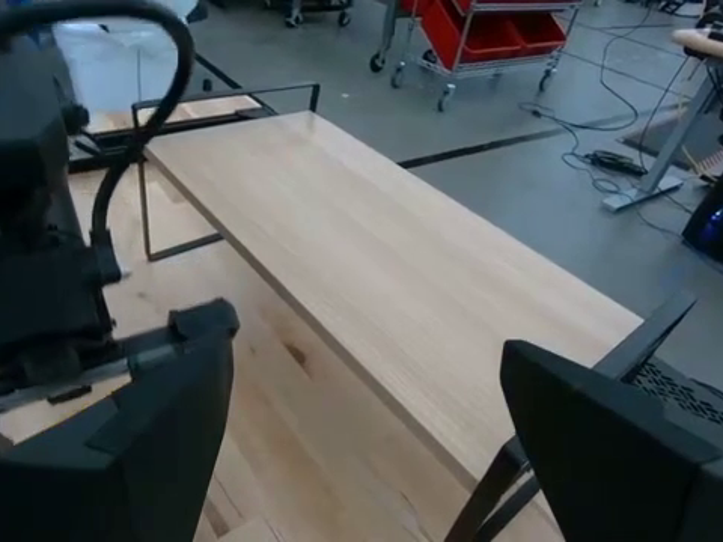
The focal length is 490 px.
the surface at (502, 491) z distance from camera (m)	0.2
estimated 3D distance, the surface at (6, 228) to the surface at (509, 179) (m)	2.5
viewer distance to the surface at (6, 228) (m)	0.2
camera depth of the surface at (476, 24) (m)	3.1
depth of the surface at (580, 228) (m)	2.3
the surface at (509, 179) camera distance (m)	2.5
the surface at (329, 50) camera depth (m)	3.7
